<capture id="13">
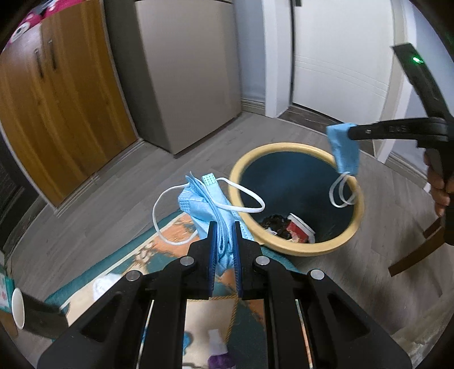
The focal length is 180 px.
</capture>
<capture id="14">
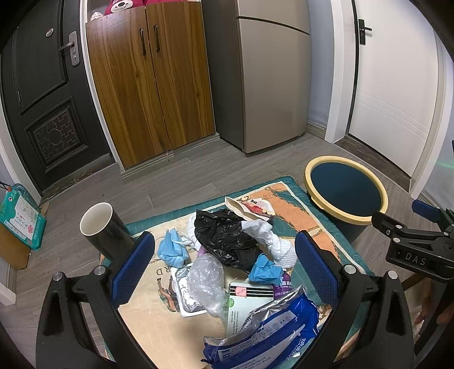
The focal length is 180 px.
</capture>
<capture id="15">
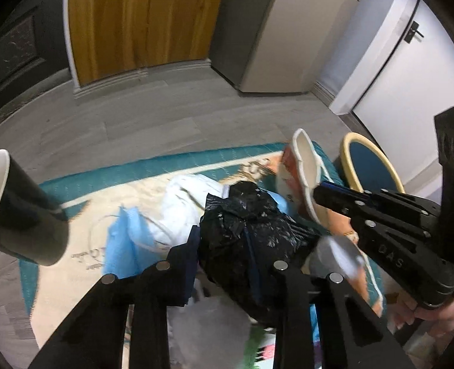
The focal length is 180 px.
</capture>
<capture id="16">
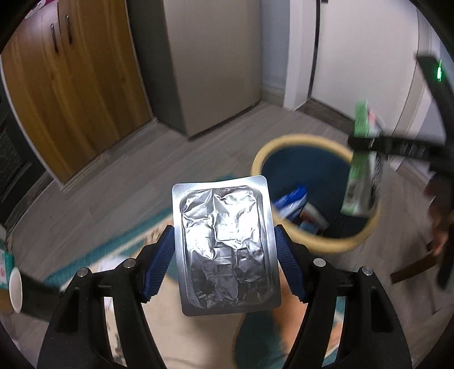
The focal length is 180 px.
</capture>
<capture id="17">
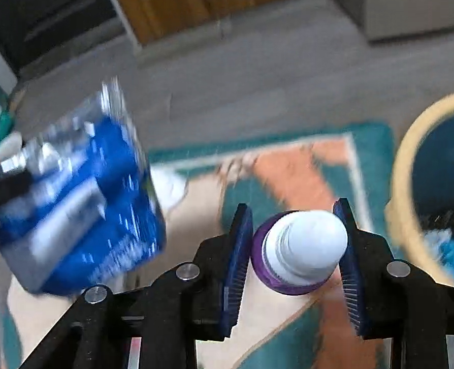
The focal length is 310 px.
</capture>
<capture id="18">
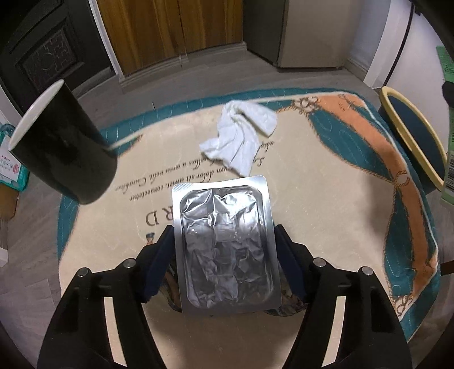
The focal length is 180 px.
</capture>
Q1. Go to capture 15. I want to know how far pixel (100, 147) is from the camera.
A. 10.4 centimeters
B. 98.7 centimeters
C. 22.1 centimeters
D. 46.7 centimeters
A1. D. 46.7 centimeters

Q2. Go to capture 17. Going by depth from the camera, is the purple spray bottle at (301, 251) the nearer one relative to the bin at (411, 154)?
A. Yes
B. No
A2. A. Yes

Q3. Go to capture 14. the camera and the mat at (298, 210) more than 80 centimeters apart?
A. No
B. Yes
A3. A. No

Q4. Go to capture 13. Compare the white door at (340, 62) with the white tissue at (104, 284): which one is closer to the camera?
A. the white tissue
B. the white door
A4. A. the white tissue

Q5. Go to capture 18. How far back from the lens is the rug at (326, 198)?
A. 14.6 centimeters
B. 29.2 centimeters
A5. A. 14.6 centimeters

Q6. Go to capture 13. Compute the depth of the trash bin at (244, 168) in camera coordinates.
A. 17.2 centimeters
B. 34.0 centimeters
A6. B. 34.0 centimeters

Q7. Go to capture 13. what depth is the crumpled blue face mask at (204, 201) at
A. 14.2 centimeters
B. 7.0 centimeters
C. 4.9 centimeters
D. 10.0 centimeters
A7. A. 14.2 centimeters

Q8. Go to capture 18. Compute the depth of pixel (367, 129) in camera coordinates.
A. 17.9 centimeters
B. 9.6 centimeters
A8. A. 17.9 centimeters

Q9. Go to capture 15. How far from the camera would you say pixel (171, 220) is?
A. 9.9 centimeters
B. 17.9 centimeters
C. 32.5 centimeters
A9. B. 17.9 centimeters

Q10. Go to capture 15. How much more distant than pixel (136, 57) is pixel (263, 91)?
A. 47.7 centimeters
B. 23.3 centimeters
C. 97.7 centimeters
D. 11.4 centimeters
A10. B. 23.3 centimeters

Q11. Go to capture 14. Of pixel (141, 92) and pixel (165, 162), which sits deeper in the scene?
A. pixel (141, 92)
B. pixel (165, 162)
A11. B. pixel (165, 162)

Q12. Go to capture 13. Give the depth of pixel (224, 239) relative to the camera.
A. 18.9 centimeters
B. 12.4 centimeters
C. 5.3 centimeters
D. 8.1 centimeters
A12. B. 12.4 centimeters

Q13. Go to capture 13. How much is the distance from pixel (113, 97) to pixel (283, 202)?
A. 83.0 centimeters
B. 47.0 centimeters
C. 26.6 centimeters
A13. A. 83.0 centimeters

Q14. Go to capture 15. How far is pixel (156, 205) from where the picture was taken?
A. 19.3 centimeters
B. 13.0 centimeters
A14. A. 19.3 centimeters

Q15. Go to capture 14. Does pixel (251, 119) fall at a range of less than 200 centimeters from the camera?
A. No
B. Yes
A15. B. Yes

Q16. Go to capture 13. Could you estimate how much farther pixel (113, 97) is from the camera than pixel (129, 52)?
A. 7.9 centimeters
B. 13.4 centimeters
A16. B. 13.4 centimeters

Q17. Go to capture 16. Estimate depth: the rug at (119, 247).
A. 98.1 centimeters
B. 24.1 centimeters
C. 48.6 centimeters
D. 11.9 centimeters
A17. B. 24.1 centimeters

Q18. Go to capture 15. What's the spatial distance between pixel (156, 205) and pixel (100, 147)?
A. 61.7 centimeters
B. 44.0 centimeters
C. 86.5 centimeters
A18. B. 44.0 centimeters

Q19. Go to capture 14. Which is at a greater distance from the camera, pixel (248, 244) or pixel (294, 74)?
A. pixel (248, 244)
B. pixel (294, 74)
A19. B. pixel (294, 74)

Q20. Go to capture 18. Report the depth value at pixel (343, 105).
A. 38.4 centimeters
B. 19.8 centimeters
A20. B. 19.8 centimeters

